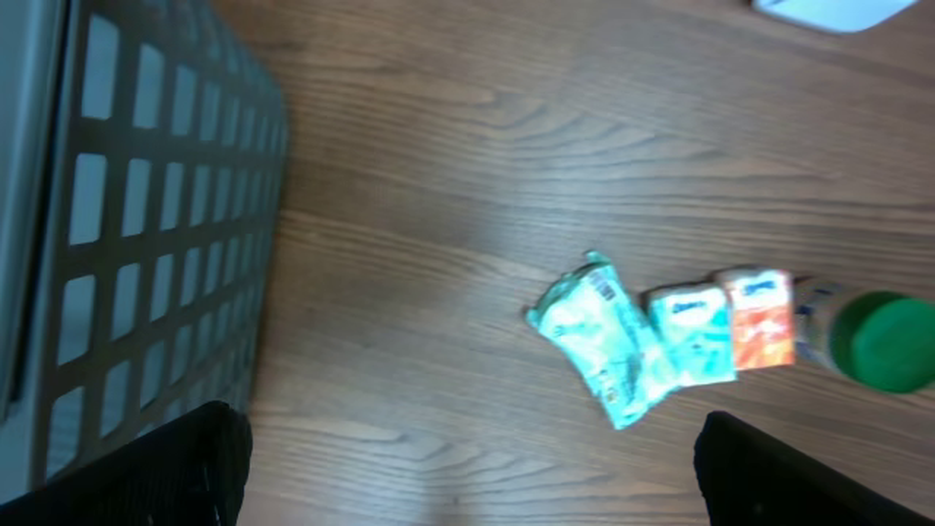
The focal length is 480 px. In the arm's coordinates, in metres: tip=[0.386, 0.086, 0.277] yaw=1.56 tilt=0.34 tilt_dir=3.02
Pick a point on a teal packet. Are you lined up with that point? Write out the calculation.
Teal packet: pixel (586, 314)
Going straight down, the gripper lands at: (454, 264)
Offset right in the picture ~ 0.100 m
Offset up in the picture ~ -0.036 m
Picture right, in the arm's axes = (cos(yaw), sin(yaw)) = (cos(1.56), sin(1.56)) = (0.011, 1.000)
Picture up, in the arm's axes = (-sin(yaw), cos(yaw)) = (-1.000, 0.011)
Move = offset right * picture right + offset up * picture up = 0.100 * (0.011, 1.000) + (-0.036) * (-1.000, 0.011) = (0.037, 0.100) m
Target = tip + move = (0.386, 0.086) + (0.037, 0.100) = (0.423, 0.186) m
Distance to move = sqrt(0.037**2 + 0.100**2) = 0.107 m
Lined up (within 0.02 m)? 0.107 >= 0.02, so no
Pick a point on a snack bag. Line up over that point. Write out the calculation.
Snack bag: pixel (690, 309)
Going straight down, the gripper lands at: (454, 264)
Offset right in the picture ~ 0.178 m
Offset up in the picture ~ -0.030 m
Picture right, in the arm's axes = (cos(yaw), sin(yaw)) = (cos(1.56), sin(1.56)) = (0.011, 1.000)
Picture up, in the arm's axes = (-sin(yaw), cos(yaw)) = (-1.000, 0.011)
Move = offset right * picture right + offset up * picture up = 0.178 * (0.011, 1.000) + (-0.030) * (-1.000, 0.011) = (0.032, 0.178) m
Target = tip + move = (0.386, 0.086) + (0.032, 0.178) = (0.418, 0.264) m
Distance to move = sqrt(0.032**2 + 0.178**2) = 0.181 m
Lined up before the move (within 0.02 m)? 0.181 >= 0.02, so no
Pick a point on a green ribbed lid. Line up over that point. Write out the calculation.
Green ribbed lid: pixel (884, 326)
Going straight down, the gripper lands at: (454, 264)
Offset right in the picture ~ 0.278 m
Offset up in the picture ~ -0.029 m
Picture right, in the arm's axes = (cos(yaw), sin(yaw)) = (cos(1.56), sin(1.56)) = (0.011, 1.000)
Picture up, in the arm's axes = (-sin(yaw), cos(yaw)) = (-1.000, 0.011)
Move = offset right * picture right + offset up * picture up = 0.278 * (0.011, 1.000) + (-0.029) * (-1.000, 0.011) = (0.032, 0.278) m
Target = tip + move = (0.386, 0.086) + (0.032, 0.278) = (0.418, 0.364) m
Distance to move = sqrt(0.032**2 + 0.278**2) = 0.280 m
Lined up before the move (within 0.02 m)? 0.280 >= 0.02, so no
